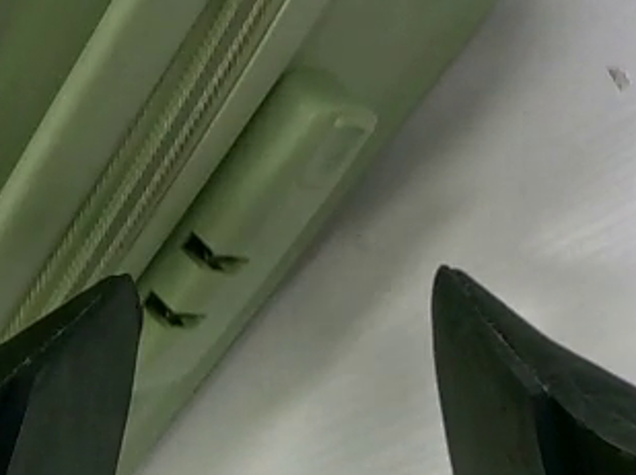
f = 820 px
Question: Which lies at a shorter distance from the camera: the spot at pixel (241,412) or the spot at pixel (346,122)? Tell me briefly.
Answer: The closer one is the spot at pixel (346,122).

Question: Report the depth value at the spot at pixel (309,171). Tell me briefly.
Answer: Looks like 18.4 cm.

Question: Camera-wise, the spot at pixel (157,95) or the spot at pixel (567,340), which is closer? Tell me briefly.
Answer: Pretty sure it's the spot at pixel (157,95).

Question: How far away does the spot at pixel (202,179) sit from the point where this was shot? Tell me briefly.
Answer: It's 17.5 cm away.

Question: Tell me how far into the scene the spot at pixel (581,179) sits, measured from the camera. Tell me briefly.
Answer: I'd say 22.6 cm.

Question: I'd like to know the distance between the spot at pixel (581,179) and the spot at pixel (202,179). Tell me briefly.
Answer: Straight line: 11.1 cm.

